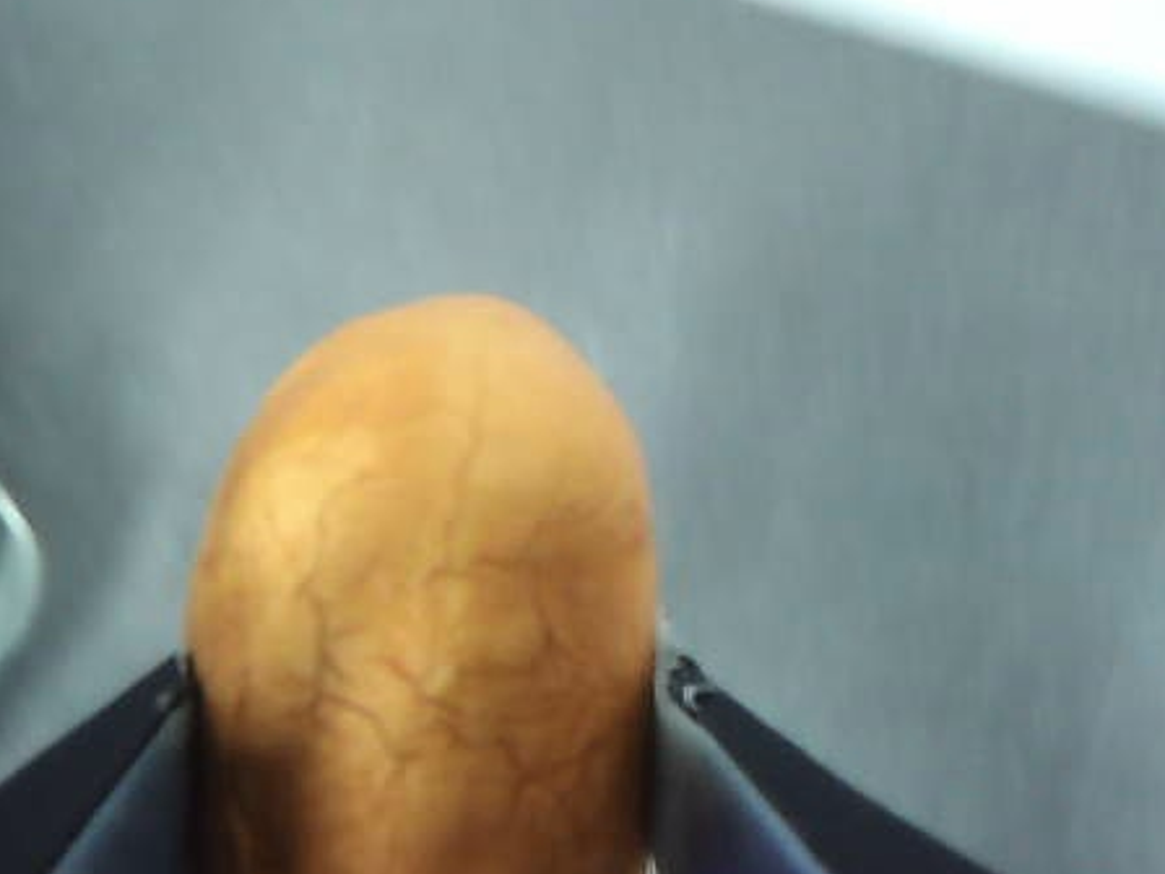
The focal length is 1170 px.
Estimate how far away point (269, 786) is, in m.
0.106
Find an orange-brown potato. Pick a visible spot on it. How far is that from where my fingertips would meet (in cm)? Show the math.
Where the fingertips would meet: at (424, 680), depth ≈ 13.4 cm
Orange-brown potato: at (419, 615), depth ≈ 10.2 cm
Forward = object depth - fingertip depth = 10.2 - 13.4 = -3.2 cm
Right of the fingertips ≈ 0.0 cm
Down from the fingertips ≈ -1.2 cm
Total distance = sqrt(forward^2 + right^2 + down^2) = sqrt((-3.2)^2 + 0.0^2 + (-1.2)^2) = 3.4 cm
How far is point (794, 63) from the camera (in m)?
0.650
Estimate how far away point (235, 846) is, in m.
0.110
